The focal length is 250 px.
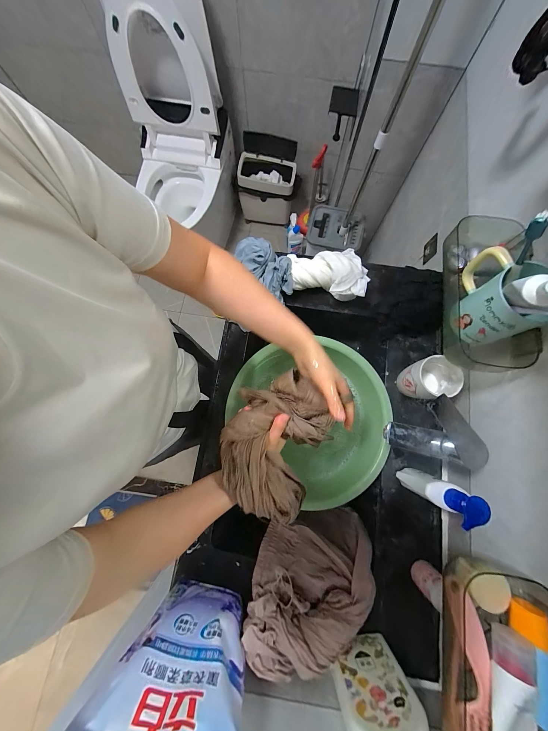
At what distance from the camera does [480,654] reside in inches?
12.44

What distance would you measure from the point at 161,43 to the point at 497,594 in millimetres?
1727

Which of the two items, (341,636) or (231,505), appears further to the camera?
(341,636)

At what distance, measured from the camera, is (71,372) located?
0.19 metres

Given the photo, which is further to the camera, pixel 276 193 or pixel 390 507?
pixel 276 193

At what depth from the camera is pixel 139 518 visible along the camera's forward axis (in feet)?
1.08

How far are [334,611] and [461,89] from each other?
124.8cm

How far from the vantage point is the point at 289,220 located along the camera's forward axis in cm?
142.6

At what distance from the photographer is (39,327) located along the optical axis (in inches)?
6.65

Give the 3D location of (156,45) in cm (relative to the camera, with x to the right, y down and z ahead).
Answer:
(-44.1, -120.2, 89.4)

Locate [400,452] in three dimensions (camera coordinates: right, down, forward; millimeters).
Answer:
(262, 178, 526)

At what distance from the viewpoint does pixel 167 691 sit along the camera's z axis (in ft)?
1.09

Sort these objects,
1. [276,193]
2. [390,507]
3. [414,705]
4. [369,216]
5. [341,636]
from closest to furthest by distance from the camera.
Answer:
[414,705] < [341,636] < [390,507] < [369,216] < [276,193]

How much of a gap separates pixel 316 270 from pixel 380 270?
0.578ft

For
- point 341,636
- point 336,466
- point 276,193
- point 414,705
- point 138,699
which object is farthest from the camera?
point 276,193

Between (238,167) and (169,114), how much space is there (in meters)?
0.36

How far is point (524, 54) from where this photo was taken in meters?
0.31

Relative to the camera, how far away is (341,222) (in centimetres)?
109.2

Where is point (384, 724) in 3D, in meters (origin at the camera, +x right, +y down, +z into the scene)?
(0.139, 0.451, 0.332)

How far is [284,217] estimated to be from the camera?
1458mm

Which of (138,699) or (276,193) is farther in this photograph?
(276,193)

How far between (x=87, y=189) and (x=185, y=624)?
578 mm

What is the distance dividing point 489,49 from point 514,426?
86.4 cm
